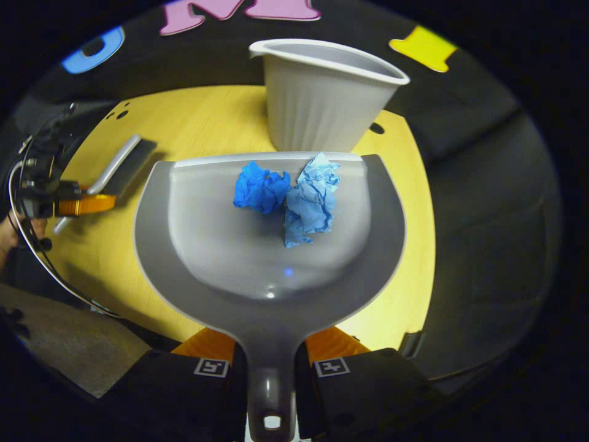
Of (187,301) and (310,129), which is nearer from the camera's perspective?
(187,301)

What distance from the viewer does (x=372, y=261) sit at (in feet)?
0.48

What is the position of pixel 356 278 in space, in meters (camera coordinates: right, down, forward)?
(0.050, 0.050, 0.144)

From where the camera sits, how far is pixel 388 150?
1.499ft

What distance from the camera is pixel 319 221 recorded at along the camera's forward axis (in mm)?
170

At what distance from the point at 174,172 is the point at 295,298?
17.7cm

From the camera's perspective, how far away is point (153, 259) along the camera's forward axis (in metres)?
0.12

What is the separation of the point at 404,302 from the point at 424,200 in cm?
27.8

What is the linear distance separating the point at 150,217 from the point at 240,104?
50.4cm

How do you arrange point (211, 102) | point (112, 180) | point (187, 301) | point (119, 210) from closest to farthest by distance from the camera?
point (187, 301), point (112, 180), point (119, 210), point (211, 102)

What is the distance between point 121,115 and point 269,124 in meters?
0.66

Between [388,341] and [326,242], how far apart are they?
0.33m

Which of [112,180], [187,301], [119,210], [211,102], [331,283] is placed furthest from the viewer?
[211,102]

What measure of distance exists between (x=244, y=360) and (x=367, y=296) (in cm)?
8.9

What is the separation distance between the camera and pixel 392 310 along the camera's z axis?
31.6cm

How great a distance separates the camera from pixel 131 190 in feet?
1.11

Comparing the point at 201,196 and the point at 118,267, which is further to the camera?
the point at 118,267

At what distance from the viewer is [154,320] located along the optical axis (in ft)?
0.86

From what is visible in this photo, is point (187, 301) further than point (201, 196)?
No

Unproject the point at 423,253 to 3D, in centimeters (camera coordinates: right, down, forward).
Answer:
(29.1, 7.7, 36.6)

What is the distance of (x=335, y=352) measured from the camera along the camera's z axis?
0.08 metres

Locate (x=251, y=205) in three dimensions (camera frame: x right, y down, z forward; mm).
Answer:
(-38, -16, 171)

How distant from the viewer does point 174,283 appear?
4.67 inches
